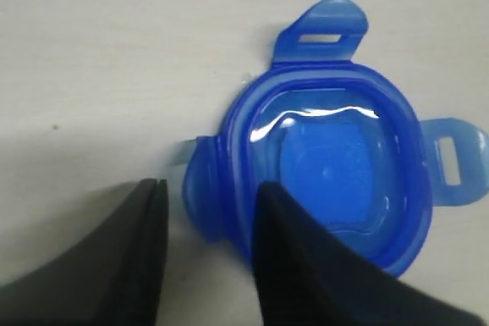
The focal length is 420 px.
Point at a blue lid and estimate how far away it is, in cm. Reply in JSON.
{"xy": [322, 127], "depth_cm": 15.5}
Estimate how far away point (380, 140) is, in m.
0.161
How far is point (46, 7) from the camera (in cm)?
13.7
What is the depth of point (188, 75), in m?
0.147
